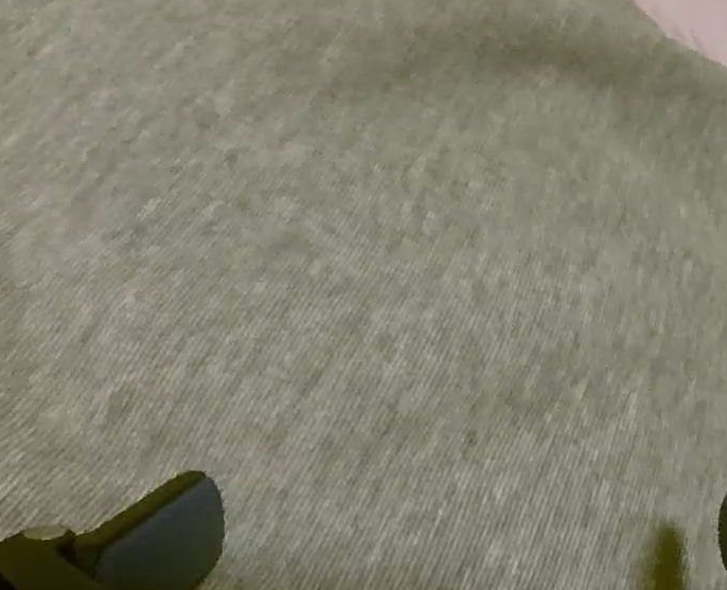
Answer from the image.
By what amount is the point at x=598, y=325 deeper than the point at x=175, y=399?
A. 33 millimetres
B. 10 millimetres
C. 19 millimetres
A
For this image, is the point at x=632, y=71 less than 90 millimetres away from the camera?
A. No
B. Yes
A
Determine the distance from the point at x=632, y=71 to the point at x=495, y=283.
A. 91 millimetres
B. 141 millimetres
A
Would you say the point at x=496, y=426 lies more than 220 millimetres from where the camera is?
A. No
B. Yes
A
Camera-to-point at x=495, y=283 range?
A. 93 millimetres
B. 187 millimetres
B
Which of these two is further from the camera: the point at x=720, y=439, the point at x=75, y=452?
A. the point at x=720, y=439
B. the point at x=75, y=452
A
